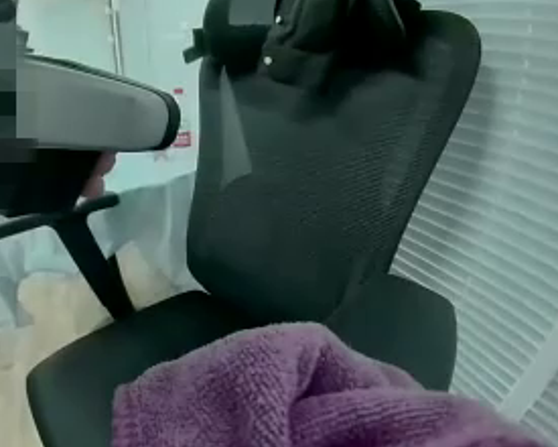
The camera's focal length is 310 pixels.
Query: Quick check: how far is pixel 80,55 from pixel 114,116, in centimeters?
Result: 445.1
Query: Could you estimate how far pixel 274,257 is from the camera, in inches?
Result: 21.9
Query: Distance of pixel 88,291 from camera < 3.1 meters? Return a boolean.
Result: True
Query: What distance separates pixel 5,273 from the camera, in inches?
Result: 24.2
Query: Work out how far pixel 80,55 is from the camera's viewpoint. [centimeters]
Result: 327.0
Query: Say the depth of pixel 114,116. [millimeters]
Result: 103
